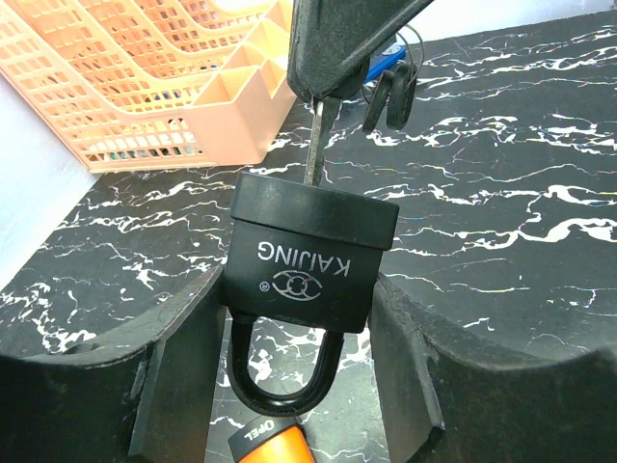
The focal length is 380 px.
Operator: For this image, determine the depth of the spot at pixel [252, 439].
Robot: About 23.5cm
Operator: From where this photo was taken, how far away is the spot at pixel [540, 17]?
Robot: About 53.3cm
Operator: I'm checking: the spot at pixel [588, 65] further than 30cm from the camera? Answer yes or no.
Robot: Yes
Operator: Depth-wise, which is further back, the spot at pixel [217, 167] or the spot at pixel [233, 270]?
Robot: The spot at pixel [217, 167]
Operator: How far away from the viewer does the spot at pixel [158, 183] sit?
Robot: About 52.3cm
Operator: how about the spot at pixel [121, 61], is it farther than 40cm from the camera
Answer yes or no.
Robot: Yes
